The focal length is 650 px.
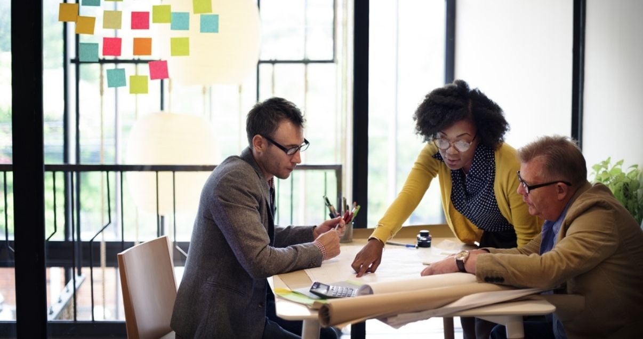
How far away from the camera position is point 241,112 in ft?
10.1

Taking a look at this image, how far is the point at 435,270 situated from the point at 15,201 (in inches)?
77.8

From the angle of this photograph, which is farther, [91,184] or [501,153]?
[91,184]

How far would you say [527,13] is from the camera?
3365mm

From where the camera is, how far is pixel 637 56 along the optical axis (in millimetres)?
2746

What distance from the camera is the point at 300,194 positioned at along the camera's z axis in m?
3.30

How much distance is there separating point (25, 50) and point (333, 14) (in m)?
1.41

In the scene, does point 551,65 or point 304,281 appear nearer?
point 304,281

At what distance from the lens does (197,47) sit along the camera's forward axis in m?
2.97

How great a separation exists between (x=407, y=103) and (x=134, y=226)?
151cm

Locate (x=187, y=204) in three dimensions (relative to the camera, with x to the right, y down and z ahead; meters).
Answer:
(-0.64, 0.17, 3.09)

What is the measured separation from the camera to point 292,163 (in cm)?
213

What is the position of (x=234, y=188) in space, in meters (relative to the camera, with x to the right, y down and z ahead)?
(-0.26, 0.06, 1.95)

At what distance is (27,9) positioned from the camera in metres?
2.81

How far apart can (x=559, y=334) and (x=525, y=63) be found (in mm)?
1849

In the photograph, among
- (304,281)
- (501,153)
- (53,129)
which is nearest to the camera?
(304,281)

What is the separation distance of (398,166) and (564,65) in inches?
38.6

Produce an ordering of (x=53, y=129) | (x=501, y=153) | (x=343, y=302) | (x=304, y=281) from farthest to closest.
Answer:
(x=53, y=129)
(x=501, y=153)
(x=304, y=281)
(x=343, y=302)

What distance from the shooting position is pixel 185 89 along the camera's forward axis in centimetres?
302

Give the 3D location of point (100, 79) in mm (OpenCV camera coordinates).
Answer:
(-1011, -412, 2961)

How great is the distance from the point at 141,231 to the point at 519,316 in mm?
2006

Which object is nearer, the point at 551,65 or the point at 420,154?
the point at 420,154

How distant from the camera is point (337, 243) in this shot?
209 cm
